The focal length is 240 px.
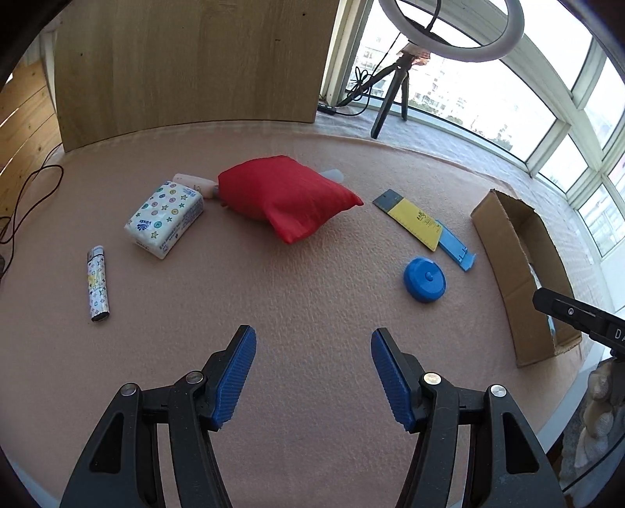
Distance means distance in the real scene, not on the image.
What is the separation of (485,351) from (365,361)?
0.516ft

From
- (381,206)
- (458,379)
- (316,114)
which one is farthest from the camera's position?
(316,114)

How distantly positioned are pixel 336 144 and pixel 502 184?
0.467 meters

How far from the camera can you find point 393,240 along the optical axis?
0.873 feet

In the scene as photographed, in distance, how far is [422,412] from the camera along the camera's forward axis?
0.201 ft

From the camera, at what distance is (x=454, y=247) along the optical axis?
27.7 cm

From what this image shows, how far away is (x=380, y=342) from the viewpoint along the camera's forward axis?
0.329 ft

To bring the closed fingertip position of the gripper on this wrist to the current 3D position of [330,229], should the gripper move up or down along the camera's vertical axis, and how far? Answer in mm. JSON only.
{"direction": "up", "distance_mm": 74}

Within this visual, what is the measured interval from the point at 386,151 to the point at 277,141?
0.611 ft

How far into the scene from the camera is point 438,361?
0.658 feet

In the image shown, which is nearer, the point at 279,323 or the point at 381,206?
the point at 279,323

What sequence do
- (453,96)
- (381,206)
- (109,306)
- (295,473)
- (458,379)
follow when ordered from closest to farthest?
(295,473)
(109,306)
(458,379)
(381,206)
(453,96)

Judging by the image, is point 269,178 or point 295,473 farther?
point 269,178

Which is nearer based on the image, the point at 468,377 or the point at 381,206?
the point at 468,377

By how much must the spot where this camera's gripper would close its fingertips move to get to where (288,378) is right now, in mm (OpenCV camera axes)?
(-20, 52, 42)

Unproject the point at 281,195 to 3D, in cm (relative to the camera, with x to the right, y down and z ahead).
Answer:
(-2.7, -5.9, 19.5)

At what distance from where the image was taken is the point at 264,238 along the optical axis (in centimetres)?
23.4

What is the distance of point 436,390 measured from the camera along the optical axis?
0.216ft

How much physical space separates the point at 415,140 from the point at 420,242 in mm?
311

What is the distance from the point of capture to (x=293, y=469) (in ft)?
0.439

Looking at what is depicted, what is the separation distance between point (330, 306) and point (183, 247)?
0.153 m

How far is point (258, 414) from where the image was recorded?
6.05 inches

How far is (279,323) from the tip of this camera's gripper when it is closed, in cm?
7.1

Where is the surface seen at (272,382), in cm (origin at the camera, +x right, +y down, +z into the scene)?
(-3.2, 8.9, 16.9)

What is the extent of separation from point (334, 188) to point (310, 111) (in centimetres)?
24.5

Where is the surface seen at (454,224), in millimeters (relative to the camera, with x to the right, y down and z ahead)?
(208, -63, 309)

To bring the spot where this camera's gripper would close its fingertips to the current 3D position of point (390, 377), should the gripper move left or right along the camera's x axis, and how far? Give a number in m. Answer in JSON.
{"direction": "right", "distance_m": 0.030}
